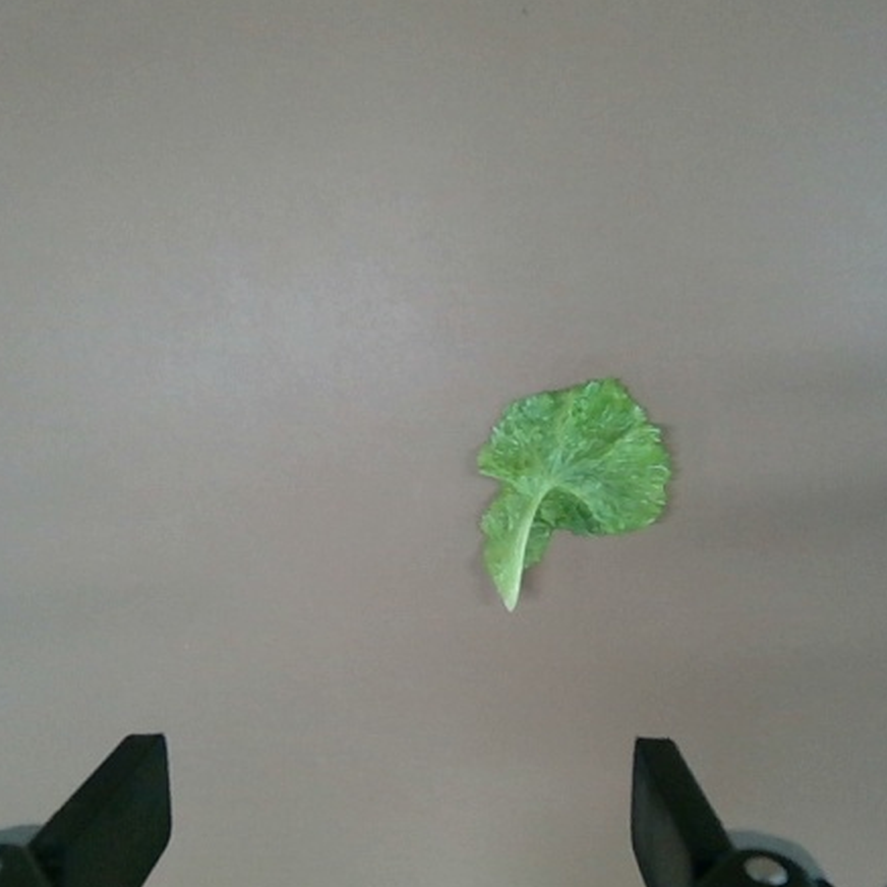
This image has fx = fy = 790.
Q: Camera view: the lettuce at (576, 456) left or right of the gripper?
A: right
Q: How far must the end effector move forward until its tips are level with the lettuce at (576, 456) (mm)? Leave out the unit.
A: 395
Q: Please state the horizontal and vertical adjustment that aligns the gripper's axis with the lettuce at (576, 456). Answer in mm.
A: right: 98, up: 48
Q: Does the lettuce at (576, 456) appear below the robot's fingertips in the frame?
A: no
